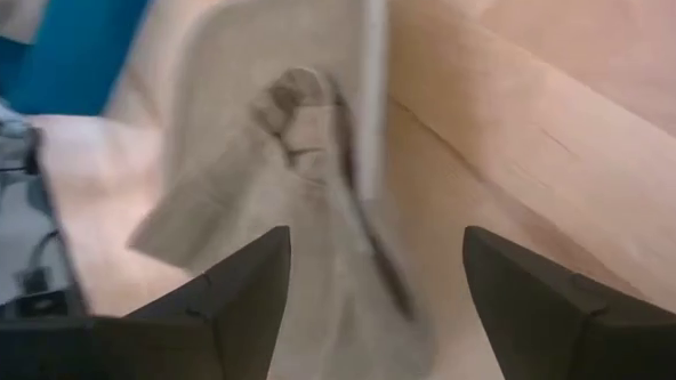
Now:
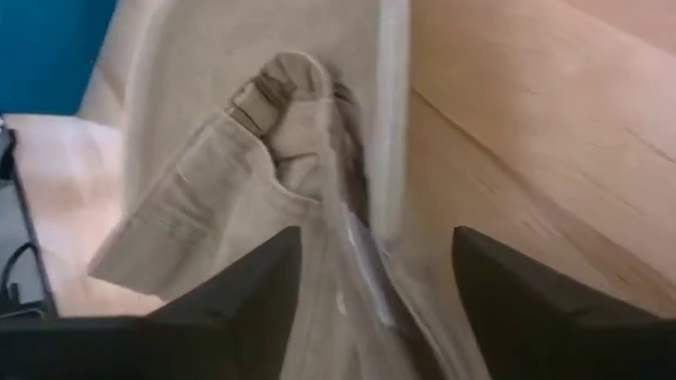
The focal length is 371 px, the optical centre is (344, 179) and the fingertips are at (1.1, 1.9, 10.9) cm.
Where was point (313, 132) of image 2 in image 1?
[318, 132]
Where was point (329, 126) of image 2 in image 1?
[331, 127]
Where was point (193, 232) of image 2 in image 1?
[215, 212]
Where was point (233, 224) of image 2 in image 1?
[249, 205]
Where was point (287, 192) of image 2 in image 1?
[296, 178]
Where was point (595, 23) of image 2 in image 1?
[525, 53]
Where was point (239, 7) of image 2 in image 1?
[257, 29]
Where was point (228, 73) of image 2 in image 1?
[247, 84]
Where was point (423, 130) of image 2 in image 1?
[402, 131]
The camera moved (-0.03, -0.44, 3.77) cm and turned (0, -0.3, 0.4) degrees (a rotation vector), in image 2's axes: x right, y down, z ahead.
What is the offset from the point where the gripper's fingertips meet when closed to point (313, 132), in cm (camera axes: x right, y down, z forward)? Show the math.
Match in image 1: (318, 132)
Lens distortion: small
Corrected for the turn = (318, 132) rotated by (0, 0.3, -0.4) degrees = (320, 132)
Shift in x = 320 - 313 = 7 px, too small to triangulate
Depth by eye ~ 14.4 cm
Right of the camera = (x - centre x) * depth / focal length = (313 - 344) * 14.4 / 371 = -1.2 cm
Down from the camera = (y - centre y) * depth / focal length = (132 - 179) * 14.4 / 371 = -1.8 cm
From the fingertips = (right, down, depth) - fingertips = (-1.2, -1.8, 14.4) - (1.1, 1.9, 10.9) = (-2.3, -3.7, 3.5) cm
Between the fingers? no
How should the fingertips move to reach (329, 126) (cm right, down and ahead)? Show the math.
Match in image 1: (331, 127)
Lens distortion: small
Corrected for the turn = (331, 127) rotated by (0, 0.3, -0.4) degrees = (333, 127)
Shift in x = 333 - 329 = 4 px, too small to triangulate
Depth by eye ~ 13.3 cm
Right of the camera = (x - centre x) * depth / focal length = (329 - 344) * 13.3 / 371 = -0.5 cm
Down from the camera = (y - centre y) * depth / focal length = (126 - 179) * 13.3 / 371 = -1.9 cm
From the fingertips = (right, down, depth) - fingertips = (-0.5, -1.9, 13.3) - (1.1, 1.9, 10.9) = (-1.6, -3.8, 2.4) cm
Between the fingers? no
